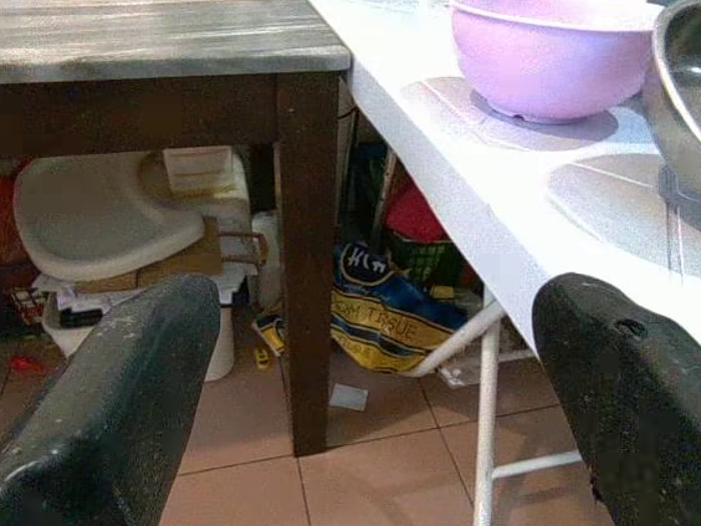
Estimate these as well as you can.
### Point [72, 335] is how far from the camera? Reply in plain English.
Roughly 85.0 cm from the viewpoint.

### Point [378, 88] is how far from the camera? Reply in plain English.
Roughly 39.7 cm from the viewpoint.

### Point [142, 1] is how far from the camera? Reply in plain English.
Roughly 57.6 cm from the viewpoint.

